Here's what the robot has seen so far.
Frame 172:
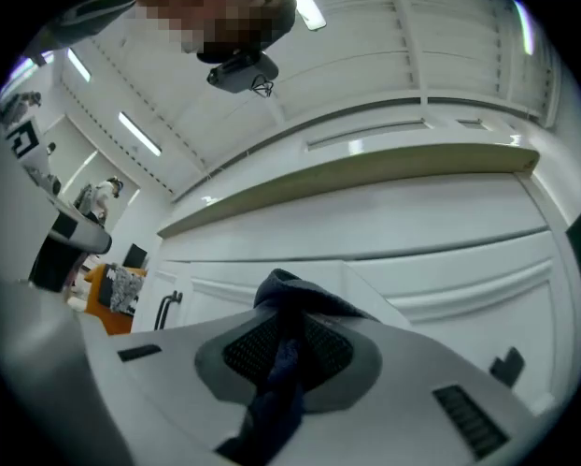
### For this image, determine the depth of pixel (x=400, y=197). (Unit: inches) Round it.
5

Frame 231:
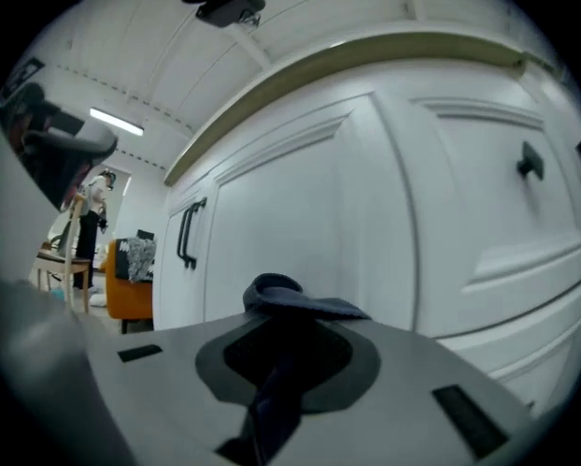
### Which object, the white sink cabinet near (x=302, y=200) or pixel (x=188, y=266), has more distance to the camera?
pixel (x=188, y=266)

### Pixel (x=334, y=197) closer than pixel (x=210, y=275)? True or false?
true

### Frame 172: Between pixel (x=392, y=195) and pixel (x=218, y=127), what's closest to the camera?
pixel (x=392, y=195)

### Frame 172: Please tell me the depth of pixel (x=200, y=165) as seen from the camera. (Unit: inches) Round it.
97

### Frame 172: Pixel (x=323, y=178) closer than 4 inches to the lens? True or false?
false

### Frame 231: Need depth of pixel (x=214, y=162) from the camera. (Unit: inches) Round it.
10

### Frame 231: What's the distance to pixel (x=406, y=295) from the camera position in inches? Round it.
3

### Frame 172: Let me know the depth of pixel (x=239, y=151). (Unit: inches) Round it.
83

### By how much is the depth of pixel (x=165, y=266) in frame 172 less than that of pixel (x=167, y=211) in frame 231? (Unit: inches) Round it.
3

